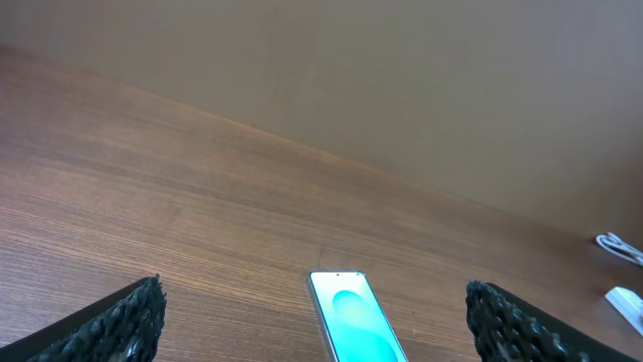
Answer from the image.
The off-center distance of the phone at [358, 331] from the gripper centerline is 0.033 meters to the right.
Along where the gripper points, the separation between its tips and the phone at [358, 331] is 0.137 meters.
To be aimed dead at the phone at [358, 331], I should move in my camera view down.
